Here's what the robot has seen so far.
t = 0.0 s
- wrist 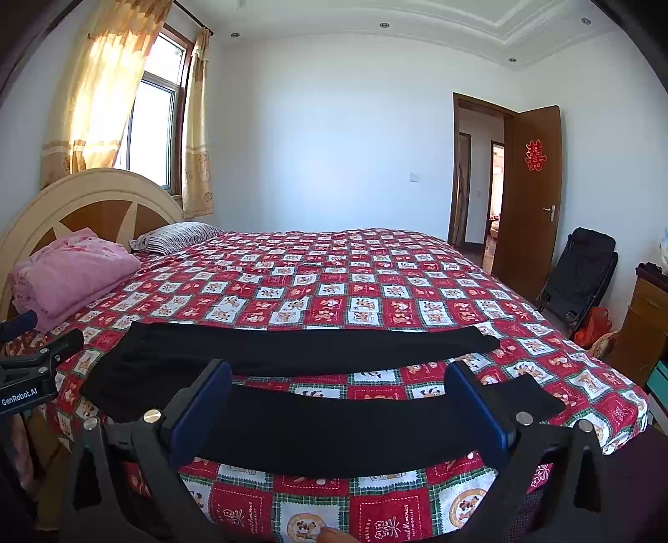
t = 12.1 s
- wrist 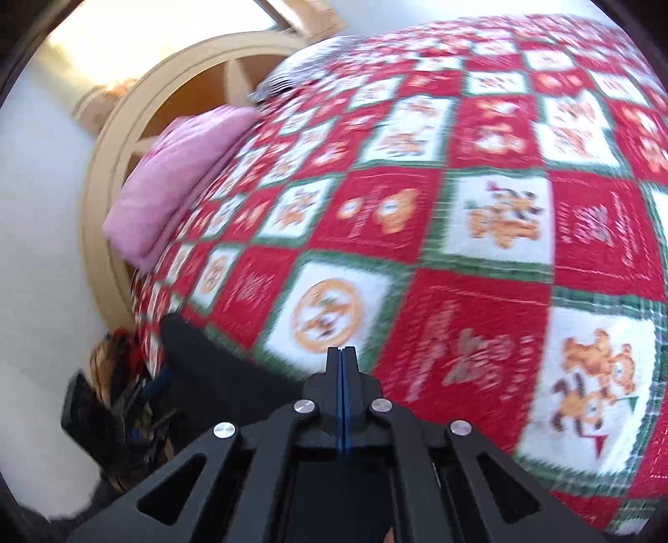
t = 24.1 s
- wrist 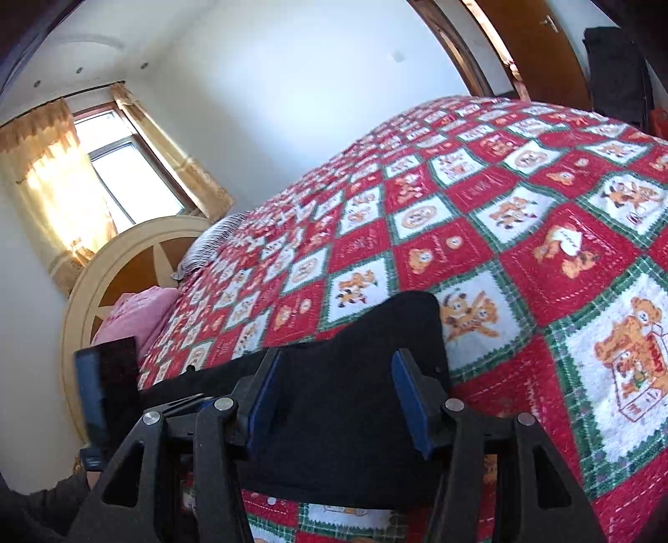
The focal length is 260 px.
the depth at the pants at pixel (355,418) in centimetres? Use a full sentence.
In this image, the depth of the pants at pixel (355,418) is roughly 13.9 centimetres.
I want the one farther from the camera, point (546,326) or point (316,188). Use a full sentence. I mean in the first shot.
Comparing point (546,326) with point (316,188), the object at greater depth is point (316,188).
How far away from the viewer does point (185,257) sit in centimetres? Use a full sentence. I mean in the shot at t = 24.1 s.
Along the camera's viewing axis, point (185,257) is 141.8 centimetres out.
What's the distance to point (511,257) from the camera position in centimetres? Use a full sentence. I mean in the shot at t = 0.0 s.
Point (511,257) is at a depth of 243.9 centimetres.
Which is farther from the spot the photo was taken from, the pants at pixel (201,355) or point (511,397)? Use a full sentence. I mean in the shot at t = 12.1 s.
Of the pants at pixel (201,355) and point (511,397), the one farther from the camera is the pants at pixel (201,355).
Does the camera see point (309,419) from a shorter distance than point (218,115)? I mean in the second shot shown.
Yep
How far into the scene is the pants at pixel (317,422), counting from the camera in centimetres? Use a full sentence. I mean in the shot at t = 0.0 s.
The camera is separated from the pants at pixel (317,422) by 32.4 centimetres.
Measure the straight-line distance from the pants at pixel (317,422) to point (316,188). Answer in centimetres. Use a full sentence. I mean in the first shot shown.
The straight-line distance between the pants at pixel (317,422) and point (316,188) is 239.5 centimetres.
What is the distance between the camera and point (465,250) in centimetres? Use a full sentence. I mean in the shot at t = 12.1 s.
Point (465,250) has a depth from the camera of 13.5 centimetres.
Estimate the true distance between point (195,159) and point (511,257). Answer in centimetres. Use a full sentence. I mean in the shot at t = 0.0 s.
The real-world distance between point (195,159) and point (511,257) is approximately 334.3 centimetres.
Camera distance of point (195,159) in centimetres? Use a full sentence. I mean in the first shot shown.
Looking through the camera, point (195,159) is about 169.4 centimetres away.
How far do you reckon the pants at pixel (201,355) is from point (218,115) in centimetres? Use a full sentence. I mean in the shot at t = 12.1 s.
From the pants at pixel (201,355) to point (218,115) it is 74.8 centimetres.
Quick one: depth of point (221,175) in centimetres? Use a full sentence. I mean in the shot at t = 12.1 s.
The estimated depth of point (221,175) from the camera is 55.0 centimetres.
